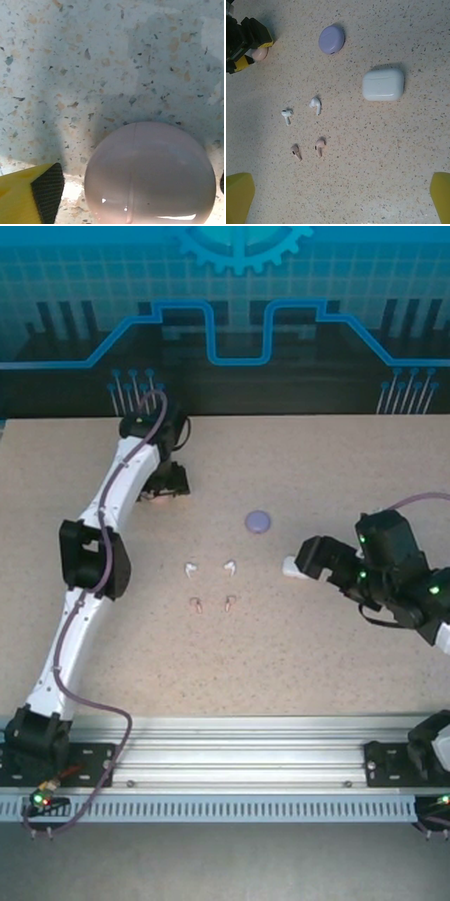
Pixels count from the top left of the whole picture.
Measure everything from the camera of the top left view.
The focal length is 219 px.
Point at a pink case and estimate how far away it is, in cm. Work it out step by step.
Location: (150, 163)
Opposite edges: (85, 175), (214, 175)
Size in the image = 214 − 85 = 129 px
Real size ≈ 4.7 cm
Distance = focal length × real size ÷ size in the image = 219 × 4.7 ÷ 129 = 8.0 cm
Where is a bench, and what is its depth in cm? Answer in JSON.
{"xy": [130, 29], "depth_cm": 8.4}
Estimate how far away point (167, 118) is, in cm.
9.0
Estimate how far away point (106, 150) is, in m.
0.077
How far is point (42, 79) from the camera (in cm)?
9.1
